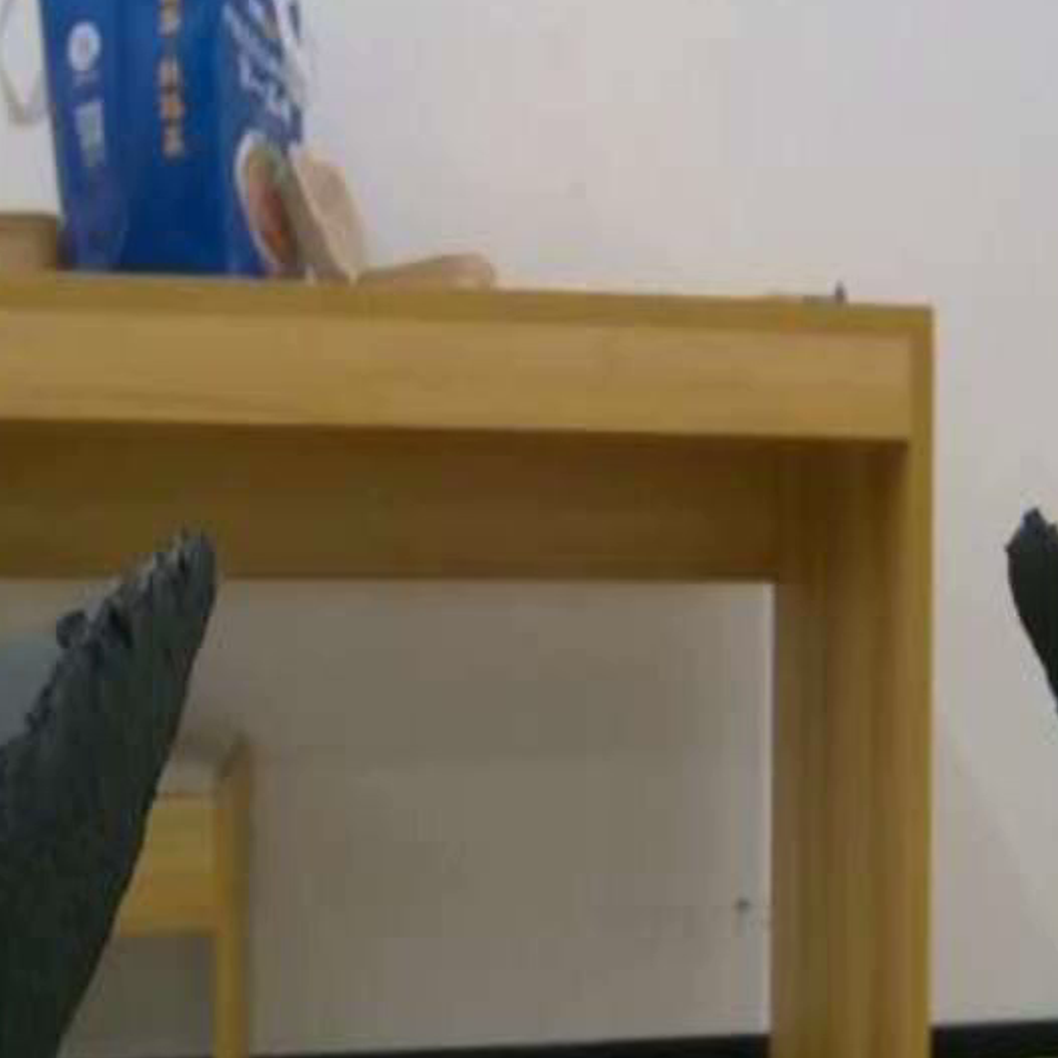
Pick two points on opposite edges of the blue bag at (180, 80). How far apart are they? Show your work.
True size ≈ 27.1 cm
Opposite edges: (48, 93), (300, 69)
Size in the image = √((300 - 48)² + (93 - 69)²) = 253 px
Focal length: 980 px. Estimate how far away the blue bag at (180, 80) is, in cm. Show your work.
Depth = focal length · true size / size in the image = 980 · 27.1 / 253 = 105.0 cm
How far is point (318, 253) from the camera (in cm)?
109.0
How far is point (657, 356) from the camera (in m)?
1.006
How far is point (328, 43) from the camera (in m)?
1.362
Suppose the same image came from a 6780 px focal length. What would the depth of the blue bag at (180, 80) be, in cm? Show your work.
Depth = focal length · true size / size in the image = 6780 · 27.1 / 253 = 726.2 cm
